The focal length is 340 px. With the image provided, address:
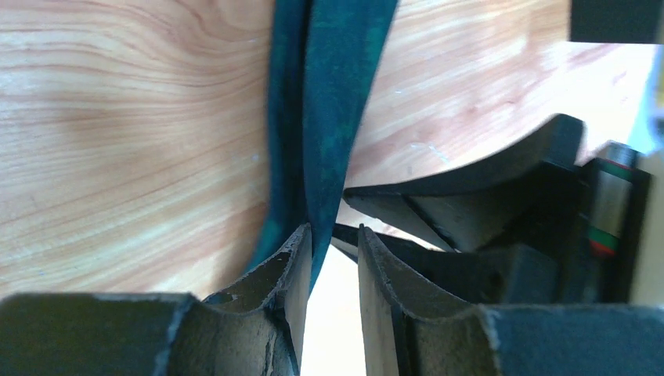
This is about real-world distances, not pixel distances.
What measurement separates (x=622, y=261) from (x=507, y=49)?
20.9 cm

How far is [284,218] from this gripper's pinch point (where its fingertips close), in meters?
0.036

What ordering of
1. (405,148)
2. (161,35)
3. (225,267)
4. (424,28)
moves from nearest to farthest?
1. (161,35)
2. (225,267)
3. (424,28)
4. (405,148)

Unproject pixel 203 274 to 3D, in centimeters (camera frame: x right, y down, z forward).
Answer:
(-6.6, 4.1, 16.5)

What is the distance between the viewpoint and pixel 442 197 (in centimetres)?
14.3

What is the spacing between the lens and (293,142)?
16.3 cm

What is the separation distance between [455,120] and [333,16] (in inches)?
5.13

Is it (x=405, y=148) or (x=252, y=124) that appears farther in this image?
(x=405, y=148)

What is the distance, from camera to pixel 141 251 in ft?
0.468

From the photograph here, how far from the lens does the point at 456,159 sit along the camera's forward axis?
10.25 inches

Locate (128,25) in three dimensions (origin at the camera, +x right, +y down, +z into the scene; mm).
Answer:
(-71, -56, 113)

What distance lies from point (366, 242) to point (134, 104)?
0.098 meters

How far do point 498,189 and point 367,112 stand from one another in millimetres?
91

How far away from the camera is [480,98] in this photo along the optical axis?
251mm

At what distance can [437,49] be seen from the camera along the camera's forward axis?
20.6 cm

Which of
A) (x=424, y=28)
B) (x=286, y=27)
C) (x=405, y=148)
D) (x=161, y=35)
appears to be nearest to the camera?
(x=161, y=35)

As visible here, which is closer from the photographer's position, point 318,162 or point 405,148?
point 318,162

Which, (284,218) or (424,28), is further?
(424,28)

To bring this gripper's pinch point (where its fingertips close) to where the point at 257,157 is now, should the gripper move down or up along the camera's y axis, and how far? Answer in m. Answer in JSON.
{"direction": "up", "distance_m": 0.033}

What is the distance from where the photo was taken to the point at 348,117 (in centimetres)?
16.1

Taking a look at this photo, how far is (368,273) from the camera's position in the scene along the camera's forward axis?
0.329ft

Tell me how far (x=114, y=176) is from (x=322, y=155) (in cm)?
8.4

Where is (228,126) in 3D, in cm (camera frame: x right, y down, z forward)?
(-4.8, -2.8, 14.6)

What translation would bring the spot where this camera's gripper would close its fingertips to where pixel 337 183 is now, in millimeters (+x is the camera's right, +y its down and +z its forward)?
(1, -21, 15)

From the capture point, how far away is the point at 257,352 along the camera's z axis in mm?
54

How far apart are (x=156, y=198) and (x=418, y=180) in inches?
4.55

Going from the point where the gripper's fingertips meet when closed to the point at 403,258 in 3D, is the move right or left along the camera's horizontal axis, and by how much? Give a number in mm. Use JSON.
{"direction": "right", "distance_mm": 28}
